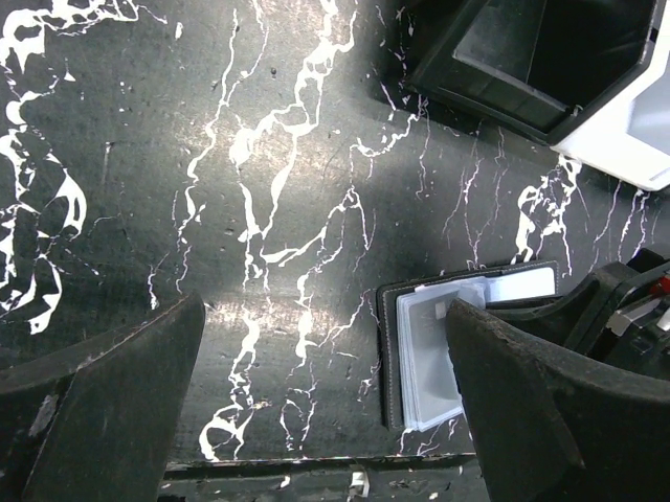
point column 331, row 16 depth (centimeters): 23.2
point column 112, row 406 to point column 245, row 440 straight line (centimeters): 18.0
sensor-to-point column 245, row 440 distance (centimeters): 24.8
